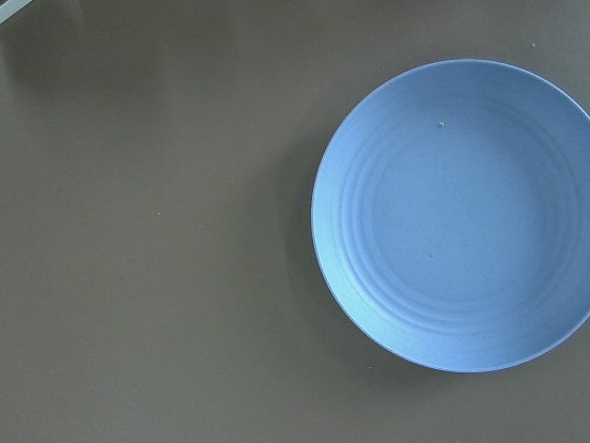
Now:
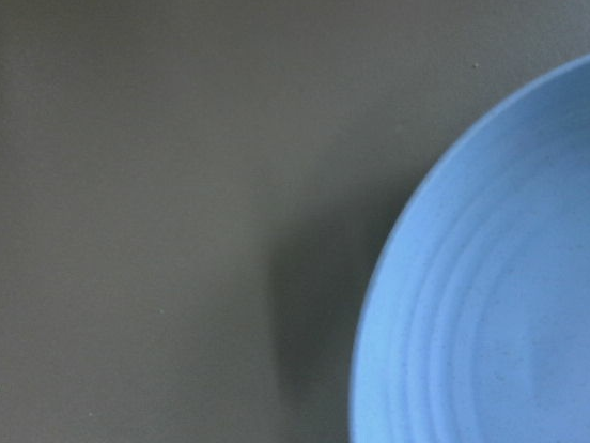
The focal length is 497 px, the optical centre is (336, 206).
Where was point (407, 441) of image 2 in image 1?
[340, 238]
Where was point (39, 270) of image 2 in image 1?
[179, 162]
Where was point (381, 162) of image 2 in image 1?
[333, 116]
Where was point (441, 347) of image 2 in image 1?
[358, 199]
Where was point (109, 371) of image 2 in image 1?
[209, 208]
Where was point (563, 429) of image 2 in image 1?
[414, 239]
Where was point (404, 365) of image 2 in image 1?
[340, 205]
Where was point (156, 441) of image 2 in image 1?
[230, 240]
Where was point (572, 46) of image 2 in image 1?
[426, 62]
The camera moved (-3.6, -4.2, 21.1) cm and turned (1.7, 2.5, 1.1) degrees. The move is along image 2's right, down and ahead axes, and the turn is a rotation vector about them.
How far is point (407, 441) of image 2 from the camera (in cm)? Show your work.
Same point in image 1: (340, 238)
Lens distortion: small
With the camera's turn undone = (340, 238) rotated by (-1.7, -2.5, -1.1) degrees = (319, 253)
Shift in y = 253 - 441 = -188 px
Pixels from centre = 253 - 206 = 47 px
Depth = (focal length * move down - pixels from centre * move ahead) / shift = (497 * (-4.2) - 47 * 21.1) / (-188) = (-2087.4 - 991.7) / (-188) = -3079.1 / (-188) = 16.4 cm
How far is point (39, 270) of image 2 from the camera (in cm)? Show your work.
Same point in image 1: (179, 162)
Lens distortion: small
With the camera's turn undone = (179, 162) rotated by (-1.7, -2.5, -1.1) degrees = (154, 180)
Shift in x = 154 - 39 = 115 px
Pixels from centre = 154 - 336 = -182 px
Depth = (focal length * move right - pixels from centre * move ahead) / shift = (497 * (-3.6) - (-182) * 21.1) / 115 = (-1789.2 - (-3840.2)) / 115 = 2051 / 115 = 17.8 cm
